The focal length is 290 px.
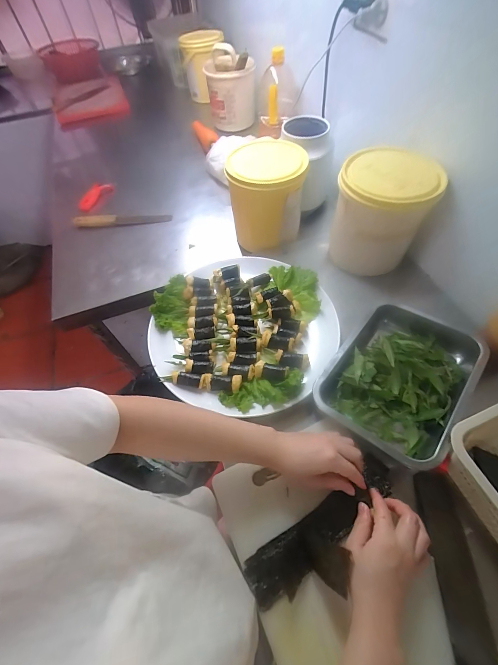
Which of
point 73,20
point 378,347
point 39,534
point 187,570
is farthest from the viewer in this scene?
point 73,20

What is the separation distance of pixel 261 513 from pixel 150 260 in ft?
2.035

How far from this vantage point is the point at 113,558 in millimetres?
205

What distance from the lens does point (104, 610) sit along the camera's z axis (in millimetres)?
183

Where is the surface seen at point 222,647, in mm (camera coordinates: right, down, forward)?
(-21, 250, 231)

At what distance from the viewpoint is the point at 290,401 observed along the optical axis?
46.2cm

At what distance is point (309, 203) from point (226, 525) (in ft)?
2.866

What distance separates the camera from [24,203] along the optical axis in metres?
1.477

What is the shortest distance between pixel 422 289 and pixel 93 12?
6.730ft

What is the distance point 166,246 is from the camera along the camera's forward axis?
0.771 meters

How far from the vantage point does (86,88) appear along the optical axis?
1.202m

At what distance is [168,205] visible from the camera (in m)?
0.912

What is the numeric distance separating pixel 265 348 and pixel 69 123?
52.08 inches

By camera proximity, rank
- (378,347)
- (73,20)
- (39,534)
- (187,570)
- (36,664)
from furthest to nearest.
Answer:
(73,20)
(378,347)
(187,570)
(39,534)
(36,664)

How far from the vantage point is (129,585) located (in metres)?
0.206

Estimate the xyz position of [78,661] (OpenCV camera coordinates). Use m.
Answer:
(-0.091, 0.177, 0.156)

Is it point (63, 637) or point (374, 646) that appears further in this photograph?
point (374, 646)

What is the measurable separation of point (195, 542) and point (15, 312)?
1.808m

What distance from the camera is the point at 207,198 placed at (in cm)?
86.7

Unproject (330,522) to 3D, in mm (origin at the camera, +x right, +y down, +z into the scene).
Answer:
(107, 250, 382)

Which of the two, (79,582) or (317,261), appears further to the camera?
(317,261)

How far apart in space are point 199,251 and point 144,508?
0.629 meters

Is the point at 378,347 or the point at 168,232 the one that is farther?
the point at 168,232
